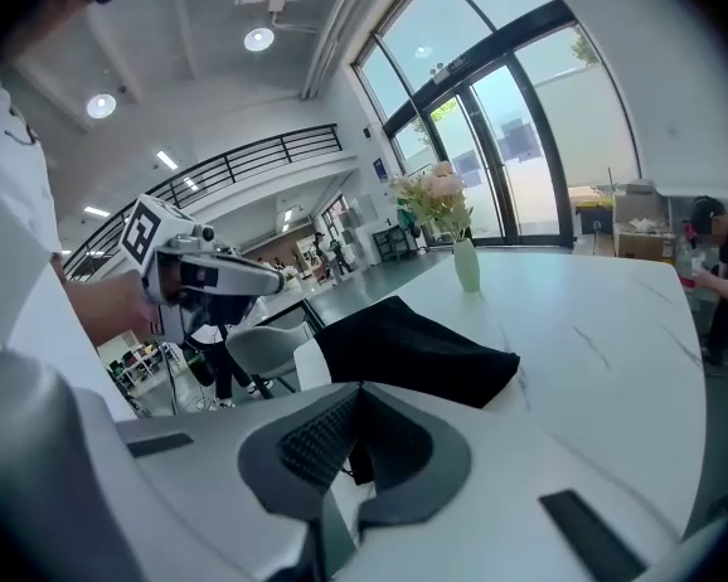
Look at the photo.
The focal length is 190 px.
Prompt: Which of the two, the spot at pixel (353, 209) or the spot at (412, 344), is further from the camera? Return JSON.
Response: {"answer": "spot at pixel (353, 209)"}

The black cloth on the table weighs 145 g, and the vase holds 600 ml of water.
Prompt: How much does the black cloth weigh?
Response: 145 g

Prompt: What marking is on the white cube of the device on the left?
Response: It has a black and white square marker pattern on it.

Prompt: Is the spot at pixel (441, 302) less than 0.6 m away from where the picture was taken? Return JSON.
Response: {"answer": true}

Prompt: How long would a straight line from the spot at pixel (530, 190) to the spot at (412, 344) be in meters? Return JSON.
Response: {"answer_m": 2.89}

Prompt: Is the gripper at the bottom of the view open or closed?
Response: The gripper is open, with a gap between its two fingers.

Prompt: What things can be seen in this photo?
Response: There is a white table with a black cloth and a vase of flowers, along with a grey chair, a handheld device with a square marker, glass doors, a railing, ceiling lights, cardboard boxes and some people.

